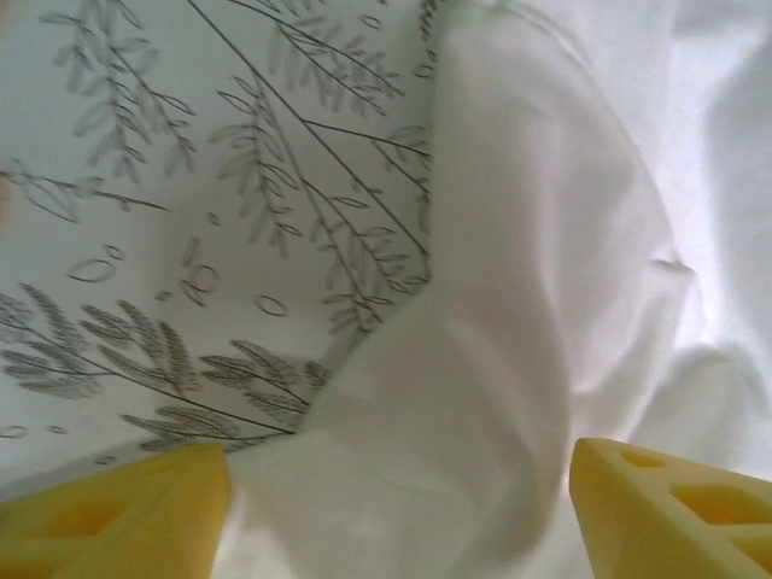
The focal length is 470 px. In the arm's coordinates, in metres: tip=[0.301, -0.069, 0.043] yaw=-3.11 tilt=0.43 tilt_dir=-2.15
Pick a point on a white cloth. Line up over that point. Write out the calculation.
White cloth: pixel (594, 304)
Spot straight below the gripper: (372, 417)
Gap right in the picture ≈ 0.061 m
Gap up in the picture ≈ 0.026 m
Picture right, in the arm's axes = (cos(yaw), sin(yaw)) = (cos(-3.11), sin(-3.11)) = (-1.000, -0.032)
Picture up, in the arm's axes = (-sin(yaw), cos(yaw)) = (0.032, -1.000)
Move = gap right × picture right + gap up × picture up = 0.061 × (-1.000, -0.032) + 0.026 × (0.032, -1.000) = (-0.060, -0.028) m
Goal = tip + move = (0.301, -0.069) + (-0.060, -0.028) = (0.241, -0.097) m
Distance to move = √((-0.060)² + (-0.028)²) = 0.066 m
Already lined up (within 0.02 m)? 0.066 ≥ 0.02, so no
